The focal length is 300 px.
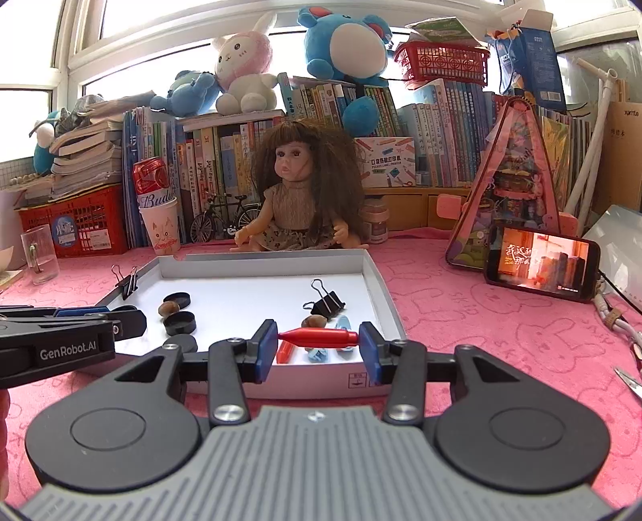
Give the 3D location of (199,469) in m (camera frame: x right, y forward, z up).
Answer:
(-0.020, 0.038, -0.036)

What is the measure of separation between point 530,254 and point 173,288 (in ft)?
1.571

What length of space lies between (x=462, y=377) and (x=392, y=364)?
0.99 inches

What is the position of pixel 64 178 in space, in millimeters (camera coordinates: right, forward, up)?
(-577, 484, 174)

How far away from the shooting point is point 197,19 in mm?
571

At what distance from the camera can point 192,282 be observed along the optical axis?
1.279 ft

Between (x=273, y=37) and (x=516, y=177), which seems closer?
(x=516, y=177)

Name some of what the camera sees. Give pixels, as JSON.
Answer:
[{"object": "red stick", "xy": [285, 352]}, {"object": "nut", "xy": [313, 322]}]

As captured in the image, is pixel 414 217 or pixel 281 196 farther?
pixel 414 217

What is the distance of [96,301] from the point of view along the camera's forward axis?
0.340 m

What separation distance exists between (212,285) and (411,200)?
39.5 cm

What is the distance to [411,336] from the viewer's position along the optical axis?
265mm

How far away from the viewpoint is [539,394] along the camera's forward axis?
5.1cm

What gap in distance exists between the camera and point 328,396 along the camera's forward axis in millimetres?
195

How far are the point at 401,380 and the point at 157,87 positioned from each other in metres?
0.919

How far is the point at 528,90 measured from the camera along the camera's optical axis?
1.589ft

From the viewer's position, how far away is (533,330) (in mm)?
244
